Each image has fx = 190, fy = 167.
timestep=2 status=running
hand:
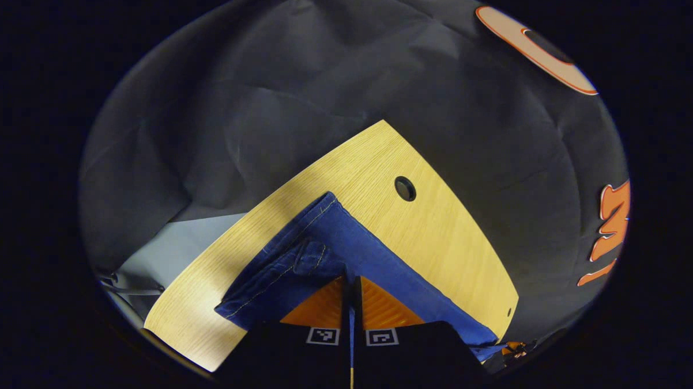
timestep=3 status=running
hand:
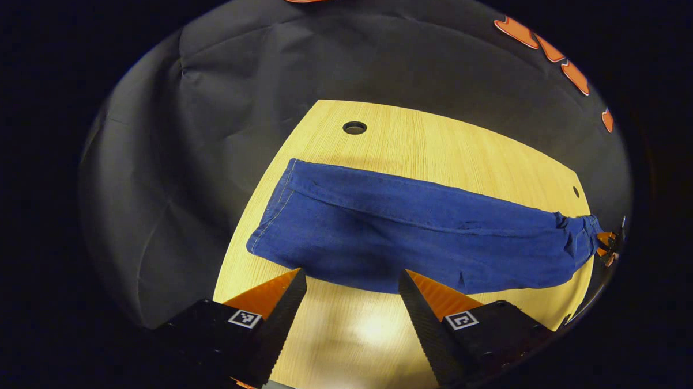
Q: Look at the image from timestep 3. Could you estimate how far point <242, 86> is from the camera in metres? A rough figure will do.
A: 0.34 m.
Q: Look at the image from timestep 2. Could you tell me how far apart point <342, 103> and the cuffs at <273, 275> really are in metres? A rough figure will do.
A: 0.50 m.
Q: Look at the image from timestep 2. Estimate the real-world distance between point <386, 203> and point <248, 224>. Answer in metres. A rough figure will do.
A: 0.24 m.
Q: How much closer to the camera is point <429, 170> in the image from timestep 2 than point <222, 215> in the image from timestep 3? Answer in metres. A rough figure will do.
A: 0.17 m.
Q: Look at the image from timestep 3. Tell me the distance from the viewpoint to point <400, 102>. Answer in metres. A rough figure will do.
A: 0.39 m.
